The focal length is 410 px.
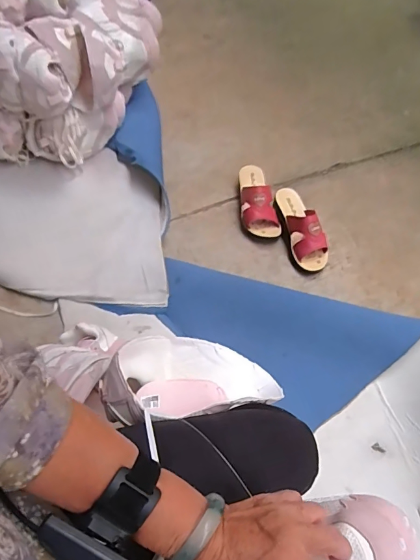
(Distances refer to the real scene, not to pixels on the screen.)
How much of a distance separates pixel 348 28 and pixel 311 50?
17.8 centimetres

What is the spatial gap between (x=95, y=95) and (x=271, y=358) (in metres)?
0.701

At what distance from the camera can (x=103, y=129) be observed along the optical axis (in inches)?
44.74

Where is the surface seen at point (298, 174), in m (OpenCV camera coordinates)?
(0.231, -0.236, 1.217)

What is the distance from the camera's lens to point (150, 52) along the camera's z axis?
117.2 cm

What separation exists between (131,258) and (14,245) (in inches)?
11.27

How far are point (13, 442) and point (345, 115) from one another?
130.6 centimetres

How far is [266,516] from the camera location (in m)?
0.268

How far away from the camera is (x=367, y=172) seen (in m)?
1.245

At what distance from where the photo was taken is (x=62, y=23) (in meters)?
1.067

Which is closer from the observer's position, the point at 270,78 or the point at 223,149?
the point at 223,149

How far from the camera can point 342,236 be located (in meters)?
1.104

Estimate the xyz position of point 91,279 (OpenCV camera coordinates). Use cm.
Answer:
(-26.5, 2.2, 95.8)

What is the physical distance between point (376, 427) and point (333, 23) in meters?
1.294

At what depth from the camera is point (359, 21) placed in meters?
1.586

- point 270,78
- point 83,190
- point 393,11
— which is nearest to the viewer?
point 83,190

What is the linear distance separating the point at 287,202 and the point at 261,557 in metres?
0.937

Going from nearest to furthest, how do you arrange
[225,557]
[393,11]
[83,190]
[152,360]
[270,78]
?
[225,557], [152,360], [83,190], [270,78], [393,11]

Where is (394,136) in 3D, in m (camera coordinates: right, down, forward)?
(0.502, -0.345, 1.307)

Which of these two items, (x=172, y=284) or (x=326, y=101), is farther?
(x=326, y=101)

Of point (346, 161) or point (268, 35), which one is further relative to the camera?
point (268, 35)

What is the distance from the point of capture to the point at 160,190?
3.593 feet

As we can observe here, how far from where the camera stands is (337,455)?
0.758 metres
